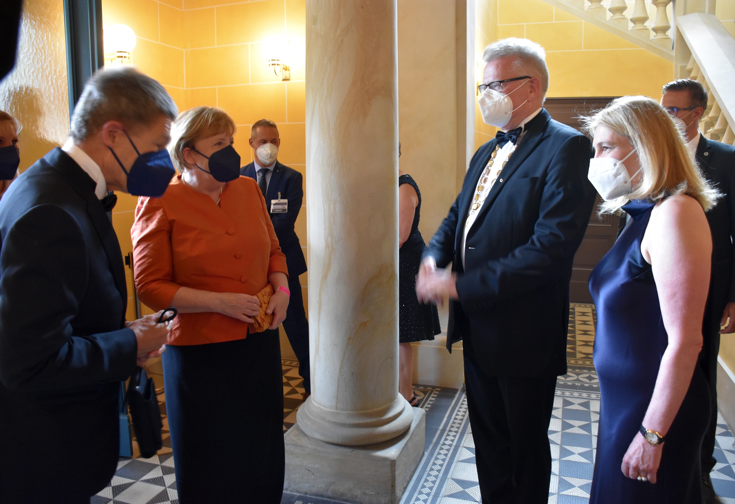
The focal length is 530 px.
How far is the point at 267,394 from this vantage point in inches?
82.2

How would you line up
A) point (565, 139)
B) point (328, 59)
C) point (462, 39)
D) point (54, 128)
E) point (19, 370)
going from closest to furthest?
point (19, 370), point (565, 139), point (328, 59), point (54, 128), point (462, 39)

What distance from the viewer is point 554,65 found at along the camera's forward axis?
6551 millimetres

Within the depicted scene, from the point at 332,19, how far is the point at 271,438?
1822 mm

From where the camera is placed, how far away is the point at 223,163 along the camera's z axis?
76.0 inches

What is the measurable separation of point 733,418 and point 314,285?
2.92 m

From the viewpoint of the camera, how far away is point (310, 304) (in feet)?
8.79

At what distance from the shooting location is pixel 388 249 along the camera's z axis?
2.55 meters

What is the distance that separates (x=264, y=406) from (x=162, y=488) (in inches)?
47.5

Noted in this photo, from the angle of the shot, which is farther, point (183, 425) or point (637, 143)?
point (183, 425)

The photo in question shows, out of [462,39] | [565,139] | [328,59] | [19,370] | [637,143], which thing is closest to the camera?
[19,370]

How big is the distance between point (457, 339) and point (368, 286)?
0.52m

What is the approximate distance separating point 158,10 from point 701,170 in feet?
14.1

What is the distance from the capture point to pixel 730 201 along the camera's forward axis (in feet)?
8.22

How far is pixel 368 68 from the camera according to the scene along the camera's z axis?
7.83 ft

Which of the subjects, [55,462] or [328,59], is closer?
[55,462]

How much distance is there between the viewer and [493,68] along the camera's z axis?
2049 millimetres

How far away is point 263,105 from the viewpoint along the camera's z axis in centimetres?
477

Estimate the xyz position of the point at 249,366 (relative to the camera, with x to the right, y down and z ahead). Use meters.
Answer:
(-0.45, 0.44, 2.02)

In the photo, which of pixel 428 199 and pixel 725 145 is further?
pixel 428 199

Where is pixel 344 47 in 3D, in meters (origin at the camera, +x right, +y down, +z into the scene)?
(-0.10, -0.91, 2.37)

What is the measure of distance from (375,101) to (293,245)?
6.56ft

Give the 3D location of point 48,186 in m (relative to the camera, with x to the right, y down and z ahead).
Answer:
(-0.76, -0.15, 1.25)
